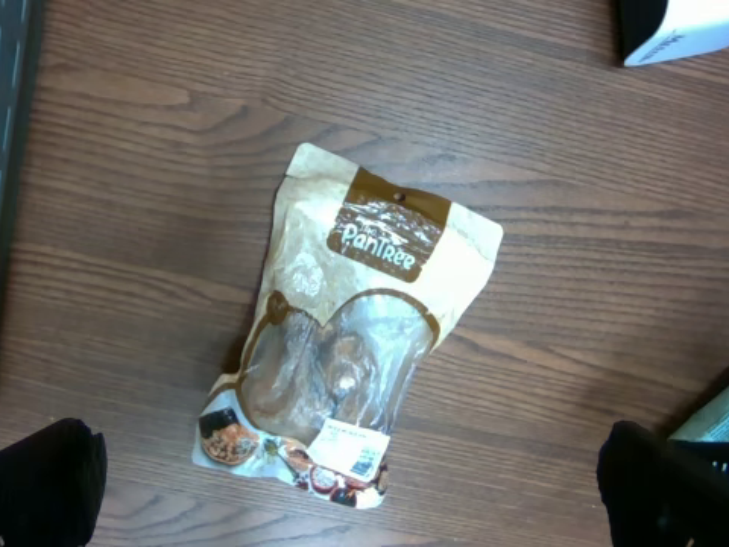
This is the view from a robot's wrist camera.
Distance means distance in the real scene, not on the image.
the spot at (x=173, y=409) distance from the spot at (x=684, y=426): 383 millimeters
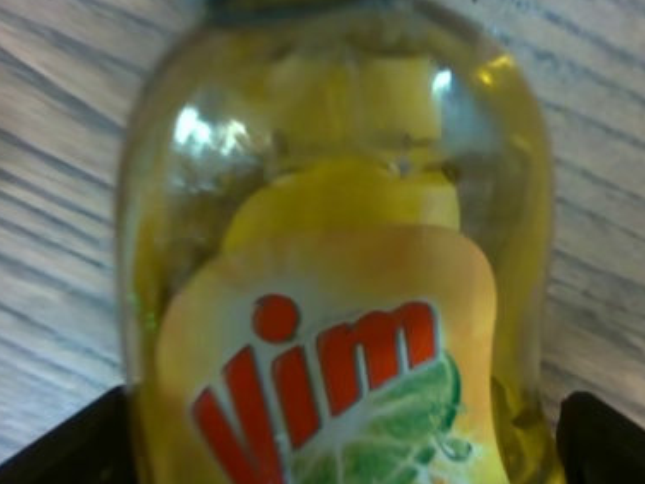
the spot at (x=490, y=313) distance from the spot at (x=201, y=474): 43 millimeters
